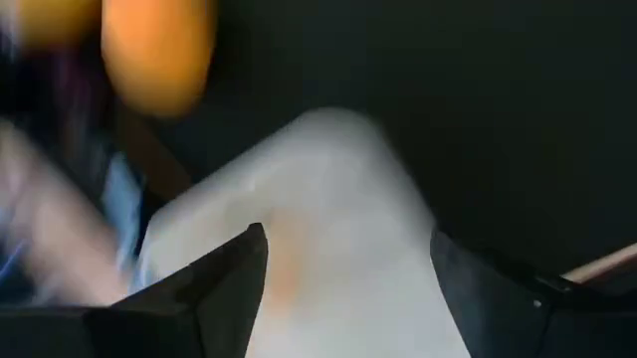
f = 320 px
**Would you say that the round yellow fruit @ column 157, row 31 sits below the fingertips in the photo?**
no

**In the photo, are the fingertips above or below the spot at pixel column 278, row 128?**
below

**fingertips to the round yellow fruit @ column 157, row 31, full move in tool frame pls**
10.2 cm to the left, then 7.4 cm up, then 10.0 cm forward

